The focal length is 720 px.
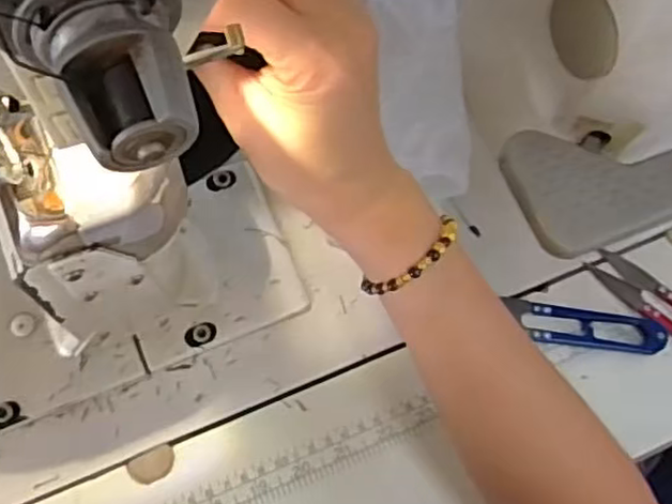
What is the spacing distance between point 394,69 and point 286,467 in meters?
0.233

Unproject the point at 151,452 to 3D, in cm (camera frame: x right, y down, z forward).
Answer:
(-10.1, 10.9, 39.4)

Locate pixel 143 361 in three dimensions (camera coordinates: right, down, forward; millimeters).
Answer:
(-107, 61, 402)

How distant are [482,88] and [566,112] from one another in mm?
70

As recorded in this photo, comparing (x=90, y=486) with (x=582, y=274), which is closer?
(x=90, y=486)

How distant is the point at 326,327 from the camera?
42.7 cm

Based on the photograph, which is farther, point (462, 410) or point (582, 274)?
point (582, 274)

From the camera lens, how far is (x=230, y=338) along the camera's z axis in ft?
1.350

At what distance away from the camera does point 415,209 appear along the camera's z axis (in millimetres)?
310

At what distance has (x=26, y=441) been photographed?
388 mm

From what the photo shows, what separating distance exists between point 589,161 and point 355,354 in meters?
0.168

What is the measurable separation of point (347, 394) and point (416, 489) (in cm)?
6.4

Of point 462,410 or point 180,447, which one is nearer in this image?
point 462,410

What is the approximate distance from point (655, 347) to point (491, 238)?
11.3 cm

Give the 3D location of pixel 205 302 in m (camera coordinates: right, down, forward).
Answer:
(-0.075, 0.029, 0.413)

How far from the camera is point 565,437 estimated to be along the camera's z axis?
0.325m

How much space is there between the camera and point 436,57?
401mm

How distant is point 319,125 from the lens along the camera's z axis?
0.863 ft

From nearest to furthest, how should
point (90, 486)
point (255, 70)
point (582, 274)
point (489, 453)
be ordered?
point (255, 70), point (489, 453), point (90, 486), point (582, 274)

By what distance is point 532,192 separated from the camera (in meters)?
0.369

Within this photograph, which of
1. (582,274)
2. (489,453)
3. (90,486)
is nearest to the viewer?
(489,453)

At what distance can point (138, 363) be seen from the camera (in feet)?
1.316

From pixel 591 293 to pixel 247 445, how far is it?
226 millimetres
